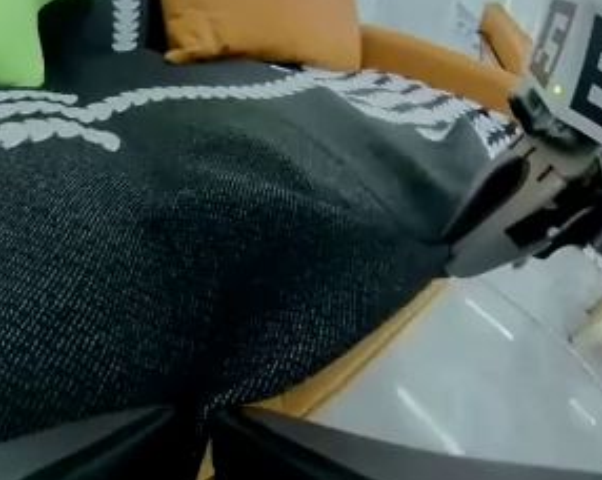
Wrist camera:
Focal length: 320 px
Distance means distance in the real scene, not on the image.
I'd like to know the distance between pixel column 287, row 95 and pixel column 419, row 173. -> 17.2 centimetres
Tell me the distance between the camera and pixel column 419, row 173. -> 29.9 centimetres
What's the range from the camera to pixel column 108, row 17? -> 40.1 centimetres
